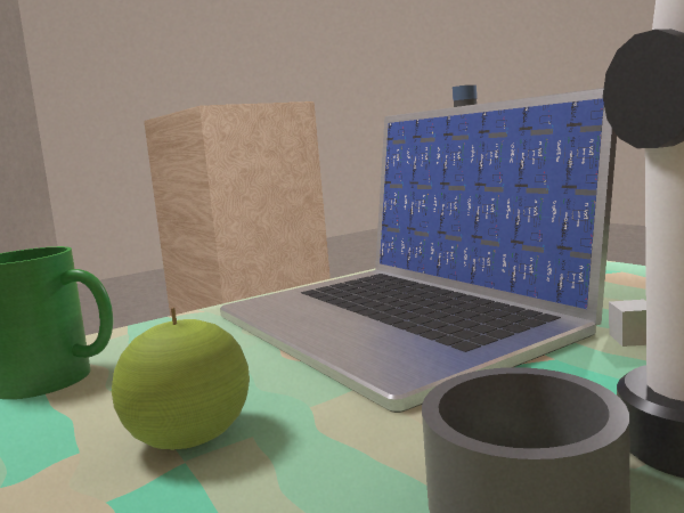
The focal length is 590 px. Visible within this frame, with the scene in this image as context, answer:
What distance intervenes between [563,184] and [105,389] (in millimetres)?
413

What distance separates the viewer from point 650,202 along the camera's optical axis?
11.35 inches

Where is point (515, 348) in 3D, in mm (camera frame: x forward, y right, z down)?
(443, 131, 69)

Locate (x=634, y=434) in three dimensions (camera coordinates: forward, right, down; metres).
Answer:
(0.302, 0.150, 0.091)

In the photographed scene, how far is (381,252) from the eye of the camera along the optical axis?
0.74m

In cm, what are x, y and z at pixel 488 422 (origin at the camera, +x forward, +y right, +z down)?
(31.7, 7.8, 8.8)

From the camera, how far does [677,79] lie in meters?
0.25

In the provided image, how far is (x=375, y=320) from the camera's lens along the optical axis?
1.775 ft

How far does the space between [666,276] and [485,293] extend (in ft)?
1.00

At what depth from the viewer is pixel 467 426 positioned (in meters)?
0.31

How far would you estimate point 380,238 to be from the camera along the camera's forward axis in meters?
0.74

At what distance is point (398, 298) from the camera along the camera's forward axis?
23.84 inches

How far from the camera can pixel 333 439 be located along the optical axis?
360mm

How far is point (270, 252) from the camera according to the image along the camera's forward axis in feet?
7.16
